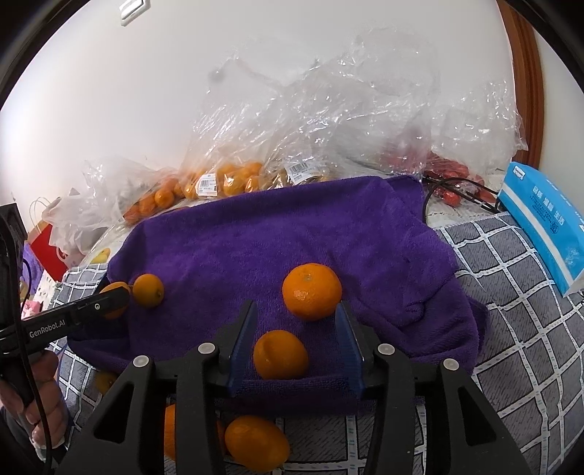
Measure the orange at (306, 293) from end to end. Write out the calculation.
Real size ≈ 3.9 cm
Edges: (284, 300), (340, 283)
Size in the image = sqrt((340 - 284)^2 + (300 - 283)^2) = 59 px
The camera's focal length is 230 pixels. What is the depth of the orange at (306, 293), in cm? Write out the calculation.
Distance = focal length * real size / size in the image = 230 * 3.9 / 59 = 15.2 cm
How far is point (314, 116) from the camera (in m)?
0.253
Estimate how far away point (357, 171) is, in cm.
26.4
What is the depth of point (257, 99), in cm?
28.8
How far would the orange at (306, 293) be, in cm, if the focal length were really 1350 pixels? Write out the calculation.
Distance = focal length * real size / size in the image = 1350 * 3.9 / 59 = 89.2 cm
